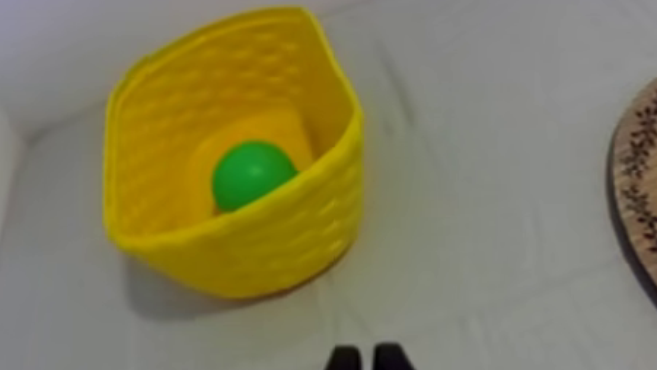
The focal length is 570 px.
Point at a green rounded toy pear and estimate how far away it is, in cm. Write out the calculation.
Location: (251, 175)
Edge pixels: (212, 191), (282, 151)
Apparent size = √((282 − 212)² + (191 − 151)²) = 81 px
Physical size ≈ 6.4 cm
Distance from the camera = focal length × physical size ÷ apparent size = 570 × 6.4 ÷ 81 = 45.0 cm
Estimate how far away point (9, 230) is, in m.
0.582
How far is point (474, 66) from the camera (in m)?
0.521
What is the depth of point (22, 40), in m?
0.554
